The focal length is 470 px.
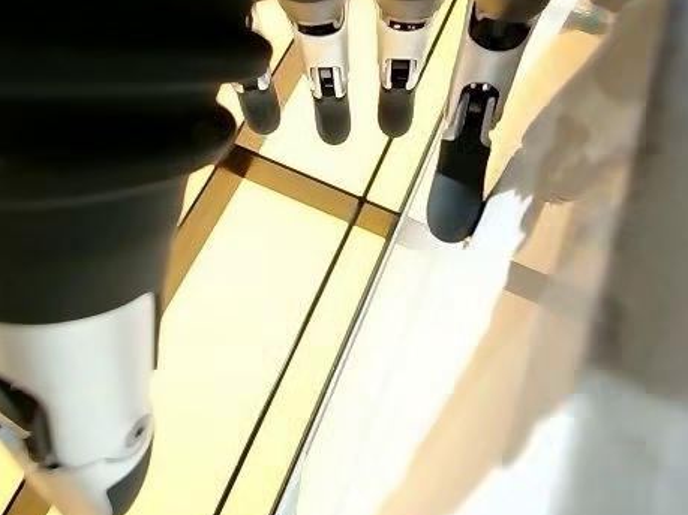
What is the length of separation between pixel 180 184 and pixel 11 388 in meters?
0.037

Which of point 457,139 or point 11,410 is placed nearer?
point 11,410

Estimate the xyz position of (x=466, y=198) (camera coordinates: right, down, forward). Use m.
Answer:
(0.030, -0.014, 0.116)

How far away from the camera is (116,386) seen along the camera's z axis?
0.071m

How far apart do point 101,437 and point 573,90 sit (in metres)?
0.124

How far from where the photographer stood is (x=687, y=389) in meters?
0.065

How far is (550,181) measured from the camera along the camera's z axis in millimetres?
113

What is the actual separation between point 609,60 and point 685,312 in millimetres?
63

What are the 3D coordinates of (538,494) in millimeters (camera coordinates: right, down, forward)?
(32, 38, 78)

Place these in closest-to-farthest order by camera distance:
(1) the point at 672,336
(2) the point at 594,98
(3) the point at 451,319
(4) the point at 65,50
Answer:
(4) the point at 65,50 < (1) the point at 672,336 < (2) the point at 594,98 < (3) the point at 451,319

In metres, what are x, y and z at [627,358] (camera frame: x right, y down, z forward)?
(0.042, 0.015, 0.072)

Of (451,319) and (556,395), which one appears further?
(451,319)

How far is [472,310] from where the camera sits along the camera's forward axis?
0.437ft

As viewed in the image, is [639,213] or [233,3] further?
[639,213]

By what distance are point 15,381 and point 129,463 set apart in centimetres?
2.4

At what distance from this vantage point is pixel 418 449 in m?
0.141

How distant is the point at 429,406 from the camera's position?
0.144 metres

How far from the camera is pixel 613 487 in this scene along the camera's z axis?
0.067m

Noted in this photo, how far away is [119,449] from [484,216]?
106 millimetres

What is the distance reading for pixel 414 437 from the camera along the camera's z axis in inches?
5.81

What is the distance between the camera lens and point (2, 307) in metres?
0.060

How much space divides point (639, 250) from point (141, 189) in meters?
0.074

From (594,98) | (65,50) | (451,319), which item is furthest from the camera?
(451,319)
